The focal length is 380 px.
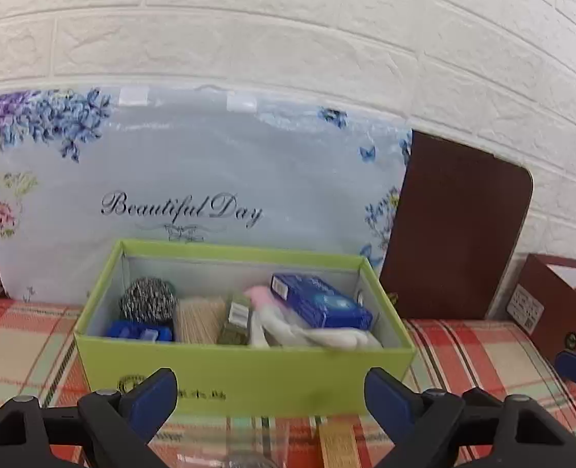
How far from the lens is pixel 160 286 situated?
319 mm

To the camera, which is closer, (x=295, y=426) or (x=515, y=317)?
(x=295, y=426)

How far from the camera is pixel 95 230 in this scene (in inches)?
14.76

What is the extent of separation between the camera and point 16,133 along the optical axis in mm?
314

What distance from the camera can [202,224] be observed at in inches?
15.49

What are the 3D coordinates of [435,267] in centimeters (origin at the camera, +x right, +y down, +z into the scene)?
(19.1, 3.9, 46.6)

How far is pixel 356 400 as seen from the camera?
31.0 cm

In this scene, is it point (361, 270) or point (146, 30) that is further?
point (361, 270)

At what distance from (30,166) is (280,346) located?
315 mm

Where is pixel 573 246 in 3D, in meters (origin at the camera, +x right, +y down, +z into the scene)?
(0.498, 0.004, 0.528)

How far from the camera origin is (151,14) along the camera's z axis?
1.047 ft

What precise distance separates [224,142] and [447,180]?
10.01 inches

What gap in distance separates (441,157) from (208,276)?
0.968 ft

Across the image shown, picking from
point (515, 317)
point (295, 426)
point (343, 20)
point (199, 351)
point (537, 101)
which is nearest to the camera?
point (199, 351)

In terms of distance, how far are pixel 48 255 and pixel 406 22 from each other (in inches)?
18.77

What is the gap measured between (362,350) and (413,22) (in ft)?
1.128

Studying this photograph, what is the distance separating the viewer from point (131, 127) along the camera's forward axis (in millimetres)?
341

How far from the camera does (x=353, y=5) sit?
34.5cm

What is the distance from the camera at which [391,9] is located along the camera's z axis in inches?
13.79

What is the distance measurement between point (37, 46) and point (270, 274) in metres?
0.367

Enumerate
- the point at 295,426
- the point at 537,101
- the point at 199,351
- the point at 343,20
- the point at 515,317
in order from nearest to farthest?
the point at 199,351 < the point at 295,426 < the point at 343,20 < the point at 537,101 < the point at 515,317

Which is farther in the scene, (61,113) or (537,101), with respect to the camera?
(537,101)

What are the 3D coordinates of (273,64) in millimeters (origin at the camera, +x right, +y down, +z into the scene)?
(-13, -174, 362)
